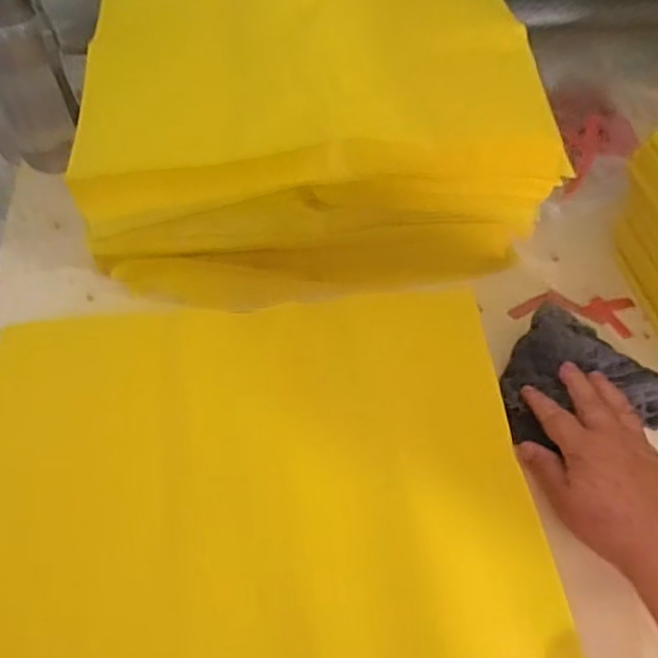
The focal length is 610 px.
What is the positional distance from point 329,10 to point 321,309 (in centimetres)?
26.5

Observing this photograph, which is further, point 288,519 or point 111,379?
point 111,379

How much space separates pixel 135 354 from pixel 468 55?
34.8 centimetres

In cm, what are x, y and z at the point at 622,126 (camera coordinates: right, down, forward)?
(30.3, -20.8, 69.7)

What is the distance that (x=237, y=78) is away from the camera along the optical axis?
1.639 ft

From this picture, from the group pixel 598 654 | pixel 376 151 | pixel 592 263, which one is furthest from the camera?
pixel 592 263

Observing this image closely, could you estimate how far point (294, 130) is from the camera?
1.530 ft

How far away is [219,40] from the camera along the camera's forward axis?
0.531 meters

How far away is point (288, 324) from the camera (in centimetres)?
45.6

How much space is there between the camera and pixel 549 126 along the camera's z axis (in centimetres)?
50.2

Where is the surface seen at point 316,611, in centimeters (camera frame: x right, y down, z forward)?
(-0.7, 16.4, 33.9)

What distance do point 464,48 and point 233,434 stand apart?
355mm

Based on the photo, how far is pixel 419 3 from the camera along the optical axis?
543mm

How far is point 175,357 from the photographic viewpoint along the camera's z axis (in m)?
0.432

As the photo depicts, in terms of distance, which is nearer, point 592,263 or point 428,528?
point 428,528

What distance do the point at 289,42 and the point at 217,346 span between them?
264 mm

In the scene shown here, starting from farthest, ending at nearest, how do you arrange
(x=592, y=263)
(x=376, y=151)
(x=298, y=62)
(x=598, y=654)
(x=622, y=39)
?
(x=622, y=39), (x=592, y=263), (x=298, y=62), (x=376, y=151), (x=598, y=654)

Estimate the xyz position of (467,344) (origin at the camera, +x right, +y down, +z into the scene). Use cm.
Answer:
(9.6, 1.2, 43.9)

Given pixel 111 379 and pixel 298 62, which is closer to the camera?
pixel 111 379

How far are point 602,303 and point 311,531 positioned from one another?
0.345 m

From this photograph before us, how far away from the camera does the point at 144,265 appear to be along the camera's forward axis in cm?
52.8

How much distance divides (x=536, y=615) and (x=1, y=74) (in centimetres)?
62.4

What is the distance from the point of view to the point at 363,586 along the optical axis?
0.348m
